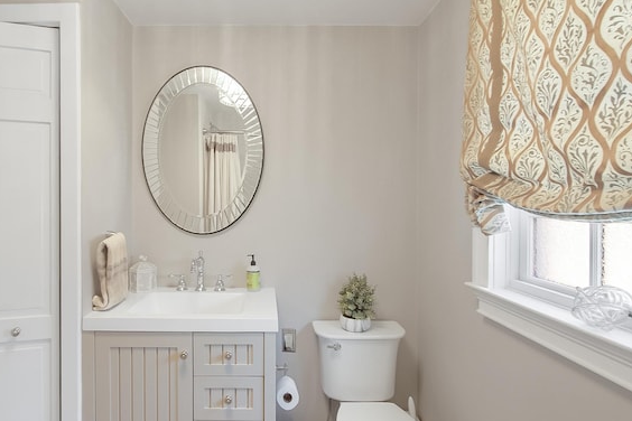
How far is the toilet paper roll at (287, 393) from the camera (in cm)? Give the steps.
Endpoints: (287, 375), (287, 411)
Actual size: about 16.7 cm
Size in pixels = 411 - 375 = 36 px
Focal length: about 370 px
Distance from the camera = focal length * actual size / size in pixels = 370 * 16.7 / 36 = 171.6 cm
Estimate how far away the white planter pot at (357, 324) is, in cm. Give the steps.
Endpoints: (339, 321), (371, 324)
Actual size: about 15.5 cm
Size in pixels = sqrt((371 - 339)^2 + (324 - 321)^2) = 32 px
Distance from the camera = focal length * actual size / size in pixels = 370 * 15.5 / 32 = 179.2 cm
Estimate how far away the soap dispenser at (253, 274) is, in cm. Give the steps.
Endpoints: (253, 253), (253, 290)
Actual size: about 19.3 cm
Size in pixels = 290 - 253 = 37 px
Distance from the camera = focal length * actual size / size in pixels = 370 * 19.3 / 37 = 193.0 cm
